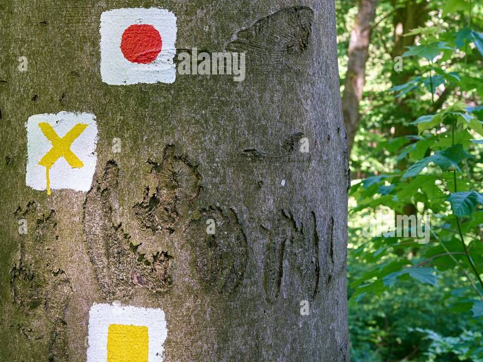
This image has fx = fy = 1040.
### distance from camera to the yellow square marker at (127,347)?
133 cm

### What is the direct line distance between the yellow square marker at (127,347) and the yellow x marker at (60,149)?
27 cm

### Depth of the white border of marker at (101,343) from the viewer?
134 cm

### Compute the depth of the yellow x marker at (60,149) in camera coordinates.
137 cm

